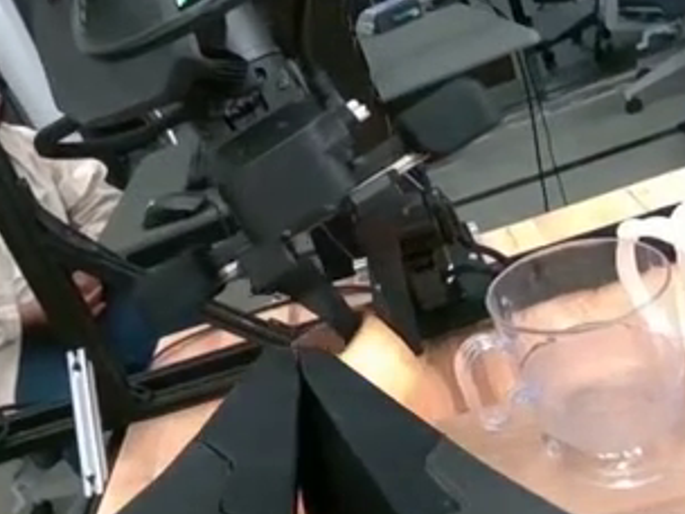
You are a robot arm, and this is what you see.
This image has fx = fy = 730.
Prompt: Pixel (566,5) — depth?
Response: Roughly 380.5 cm

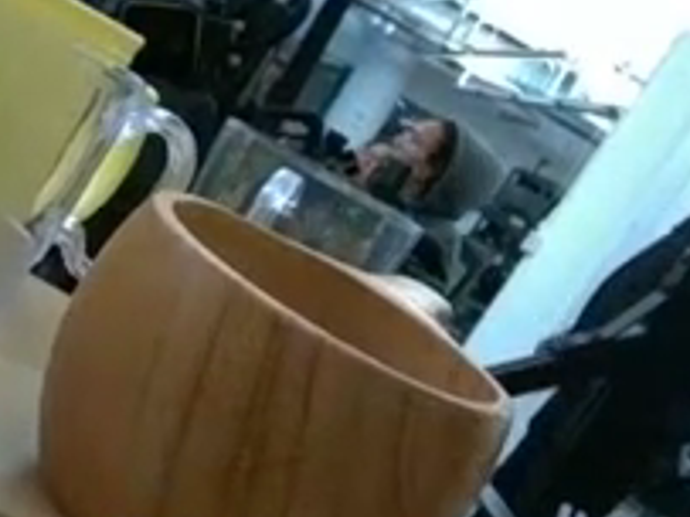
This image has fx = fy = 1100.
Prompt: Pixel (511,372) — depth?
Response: Roughly 79.6 cm

